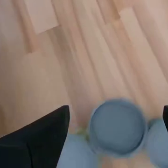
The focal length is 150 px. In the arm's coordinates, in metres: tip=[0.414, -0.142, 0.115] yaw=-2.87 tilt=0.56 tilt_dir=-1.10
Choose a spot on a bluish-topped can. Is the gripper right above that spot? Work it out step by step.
Bluish-topped can: pixel (117, 125)
Going straight down, the gripper lands at: (120, 112)
Error right in the image ≈ -0.004 m
Error up in the image ≈ -0.015 m
Image right, in the arm's axes = (cos(yaw), sin(yaw)) = (cos(-2.87), sin(-2.87)) = (-0.963, -0.268)
Image up, in the arm's axes = (-sin(yaw), cos(yaw)) = (0.268, -0.963)
Move = error right × image right + error up × image up = -0.004 × (-0.963, -0.268) + (-0.015) × (0.268, -0.963) = (0.000, 0.016) m
Goal = tip + move = (0.414, -0.142) + (0.000, 0.016) = (0.414, -0.126) m
Distance to move = √(0.000² + 0.016²) = 0.016 m
Lined up (within 0.02 m)? 0.016 < 0.02, so yes
